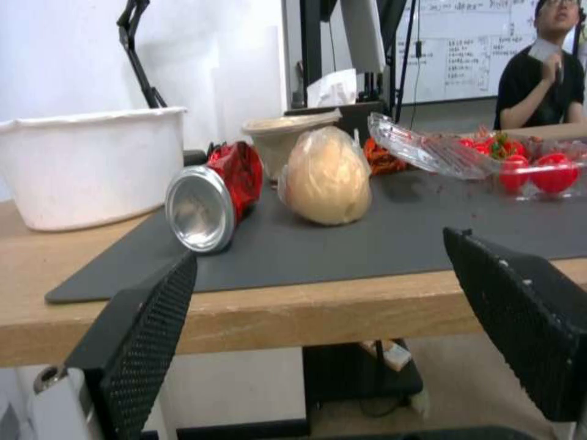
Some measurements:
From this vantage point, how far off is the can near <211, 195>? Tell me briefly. The can near <211, 195> sits about 8.8 inches away.
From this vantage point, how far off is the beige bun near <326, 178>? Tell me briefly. The beige bun near <326, 178> sits about 10.0 inches away.
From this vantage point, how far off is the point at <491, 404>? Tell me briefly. The point at <491, 404> sits about 42.8 inches away.
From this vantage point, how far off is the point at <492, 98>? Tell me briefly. The point at <492, 98> sits about 101.1 inches away.
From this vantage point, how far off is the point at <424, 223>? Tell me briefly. The point at <424, 223> sits about 10.1 inches away.
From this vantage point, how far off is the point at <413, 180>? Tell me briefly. The point at <413, 180> sits about 15.3 inches away.
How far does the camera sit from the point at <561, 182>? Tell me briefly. About 10.7 inches from the camera.
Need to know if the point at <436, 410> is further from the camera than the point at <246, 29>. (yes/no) yes
